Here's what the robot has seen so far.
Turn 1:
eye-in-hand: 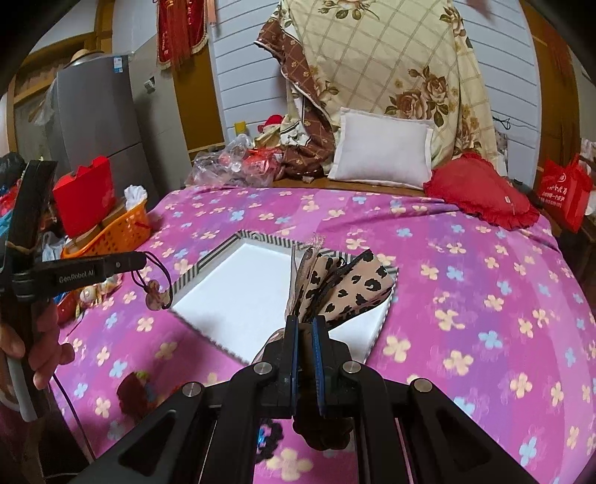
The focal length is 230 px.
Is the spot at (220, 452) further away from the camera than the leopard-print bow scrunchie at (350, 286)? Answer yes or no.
No.
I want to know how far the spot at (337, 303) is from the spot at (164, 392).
approx 0.274 m
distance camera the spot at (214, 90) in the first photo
Depth: 0.973 m.
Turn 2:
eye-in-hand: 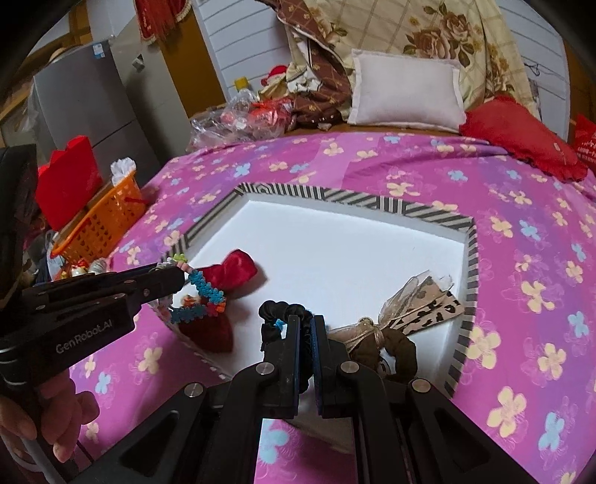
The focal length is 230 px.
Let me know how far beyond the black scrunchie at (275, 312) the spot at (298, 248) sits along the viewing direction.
It's 0.111 m farther away.
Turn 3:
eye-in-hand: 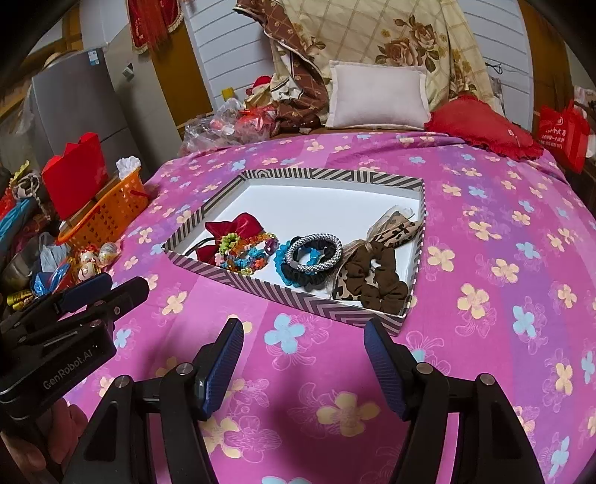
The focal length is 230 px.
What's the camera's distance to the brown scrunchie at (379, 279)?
0.195 m.
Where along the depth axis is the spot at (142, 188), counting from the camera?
Depth: 0.523 m.
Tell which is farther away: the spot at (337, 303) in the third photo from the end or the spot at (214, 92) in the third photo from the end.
I think the spot at (214, 92) in the third photo from the end.
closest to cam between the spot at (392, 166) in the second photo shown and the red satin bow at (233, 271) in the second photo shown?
The nearer one is the red satin bow at (233, 271) in the second photo shown.
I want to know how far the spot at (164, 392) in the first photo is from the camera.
0.237 m from the camera.
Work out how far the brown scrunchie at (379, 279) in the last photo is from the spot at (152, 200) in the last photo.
Estimated: 0.671 m.
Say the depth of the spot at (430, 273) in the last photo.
Approximately 0.218 m.
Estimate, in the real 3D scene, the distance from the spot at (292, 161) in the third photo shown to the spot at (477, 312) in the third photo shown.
I'd say 0.473 m.
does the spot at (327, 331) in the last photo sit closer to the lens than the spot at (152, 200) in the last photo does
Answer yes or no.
Yes.
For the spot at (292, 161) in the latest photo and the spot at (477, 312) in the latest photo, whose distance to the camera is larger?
That's the spot at (292, 161) in the latest photo.
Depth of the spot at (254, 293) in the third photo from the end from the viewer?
Close to 0.371 m.
